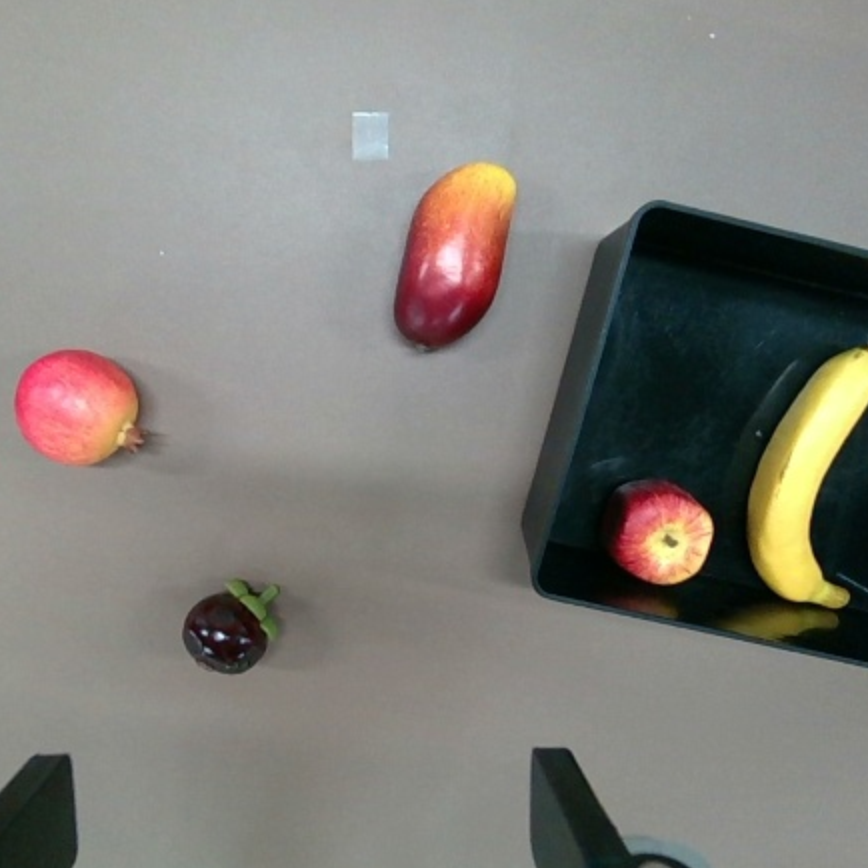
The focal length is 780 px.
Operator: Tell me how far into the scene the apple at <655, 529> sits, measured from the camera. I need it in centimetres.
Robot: 50.7 cm
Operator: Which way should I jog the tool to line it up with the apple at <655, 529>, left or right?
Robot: Right
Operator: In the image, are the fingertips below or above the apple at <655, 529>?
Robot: Below
